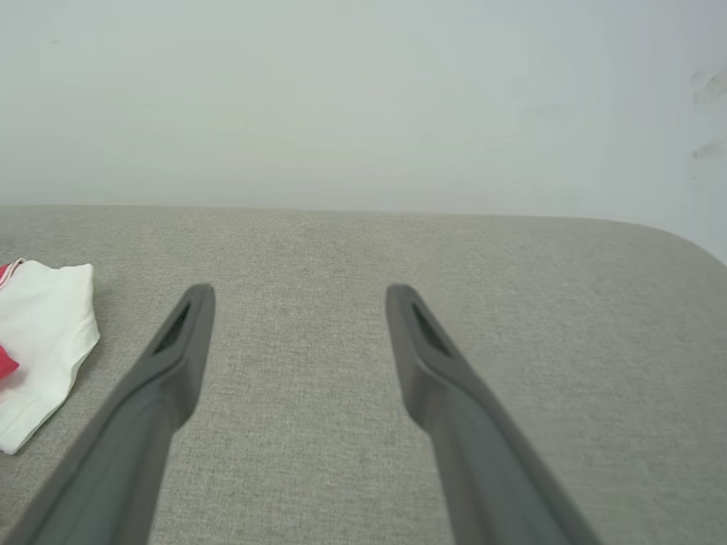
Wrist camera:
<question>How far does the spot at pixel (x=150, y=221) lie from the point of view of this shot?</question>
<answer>428 mm</answer>
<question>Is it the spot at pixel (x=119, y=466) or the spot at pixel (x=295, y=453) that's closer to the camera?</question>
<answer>the spot at pixel (x=119, y=466)</answer>
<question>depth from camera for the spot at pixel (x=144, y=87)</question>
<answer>527 mm</answer>
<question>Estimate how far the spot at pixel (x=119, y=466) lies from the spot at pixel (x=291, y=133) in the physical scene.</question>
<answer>560 mm</answer>
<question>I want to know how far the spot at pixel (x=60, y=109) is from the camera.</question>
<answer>536 mm</answer>
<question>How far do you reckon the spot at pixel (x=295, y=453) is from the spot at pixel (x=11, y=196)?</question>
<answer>687 mm</answer>
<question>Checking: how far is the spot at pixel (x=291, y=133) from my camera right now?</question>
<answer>571 mm</answer>
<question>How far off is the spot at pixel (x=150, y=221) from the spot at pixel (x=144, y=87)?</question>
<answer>224 mm</answer>
